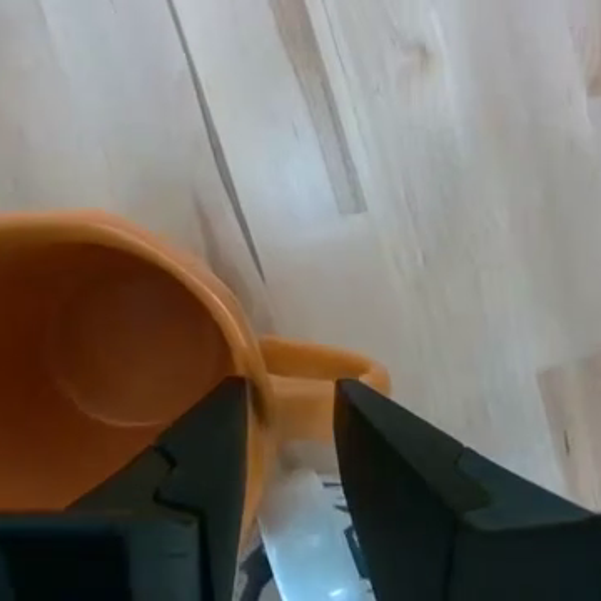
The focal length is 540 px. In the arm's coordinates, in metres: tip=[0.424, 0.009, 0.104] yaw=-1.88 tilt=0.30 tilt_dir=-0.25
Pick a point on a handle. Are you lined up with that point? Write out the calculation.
Handle: pixel (331, 361)
Where the gripper would land: (290, 389)
Gap right in the image ≈ 0.013 m
Gap up in the image ≈ 0.001 m
Image right, in the arm's axes = (cos(yaw), sin(yaw)) = (cos(-1.88), sin(-1.88)) = (-0.304, -0.953)
Image up, in the arm's axes = (-sin(yaw), cos(yaw)) = (0.953, -0.304)
Move = gap right × image right + gap up × image up = 0.013 × (-0.304, -0.953) + 0.001 × (0.953, -0.304) = (-0.003, -0.013) m
Goal = tip + move = (0.424, 0.009) + (-0.003, -0.013) = (0.421, -0.004) m
Length of the move = √((-0.003)² + (-0.013)²) = 0.013 m
Lined up (within 0.02 m)? 0.013 < 0.02, so yes
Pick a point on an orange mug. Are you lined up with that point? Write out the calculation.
Orange mug: pixel (39, 376)
Where the gripper would land: (290, 389)
Gap right in the image ≈ -0.080 m
Gap up in the image ≈ -0.008 m, after correcting for the viewing angle (in raw pixels, the point is above the landing spot)
Image right, in the arm's axes = (cos(yaw), sin(yaw)) = (cos(-1.88), sin(-1.88)) = (-0.304, -0.953)
Image up, in the arm's axes = (-sin(yaw), cos(yaw)) = (0.953, -0.304)
Move = gap right × image right + gap up × image up = -0.080 × (-0.304, -0.953) + (-0.008) × (0.953, -0.304) = (0.017, 0.079) m
Goal = tip + move = (0.424, 0.009) + (0.017, 0.079) = (0.441, 0.088) m
Length of the move = √(0.017² + 0.079²) = 0.081 m
Lined up (within 0.02 m)? 0.081 ≥ 0.02, so no
